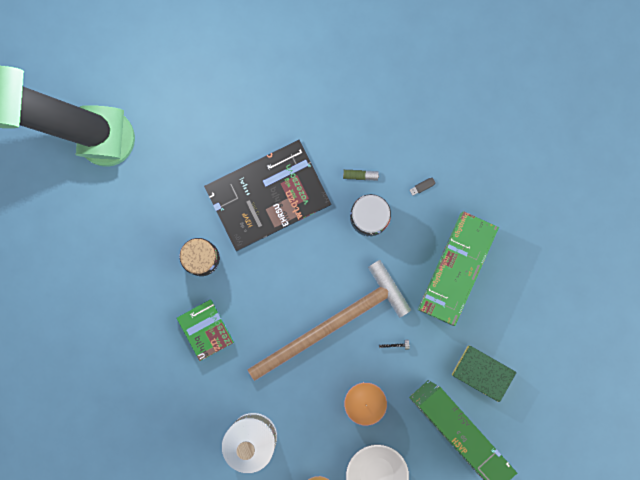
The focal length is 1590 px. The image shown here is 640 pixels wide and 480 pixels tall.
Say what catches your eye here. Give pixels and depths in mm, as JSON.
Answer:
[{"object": "book", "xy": [267, 195], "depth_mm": 2940}]

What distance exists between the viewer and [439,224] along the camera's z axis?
2953mm

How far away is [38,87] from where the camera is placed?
9.729ft

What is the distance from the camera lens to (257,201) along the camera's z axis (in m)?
2.939

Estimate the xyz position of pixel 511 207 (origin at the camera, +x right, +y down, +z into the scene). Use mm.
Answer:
(356, -60, 2955)

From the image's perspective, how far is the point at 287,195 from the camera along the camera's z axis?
9.645 ft

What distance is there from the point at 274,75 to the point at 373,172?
26.0 cm

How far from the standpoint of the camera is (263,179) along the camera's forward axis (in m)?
2.941

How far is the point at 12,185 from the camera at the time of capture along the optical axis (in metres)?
2.956

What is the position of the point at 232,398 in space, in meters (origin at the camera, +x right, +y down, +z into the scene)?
(-0.162, 0.293, 2.937)

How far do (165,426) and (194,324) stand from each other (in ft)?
0.651

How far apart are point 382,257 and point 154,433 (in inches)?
20.98

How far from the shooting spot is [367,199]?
9.383ft

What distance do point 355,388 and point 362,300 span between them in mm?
164

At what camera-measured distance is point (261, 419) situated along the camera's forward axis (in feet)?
9.248
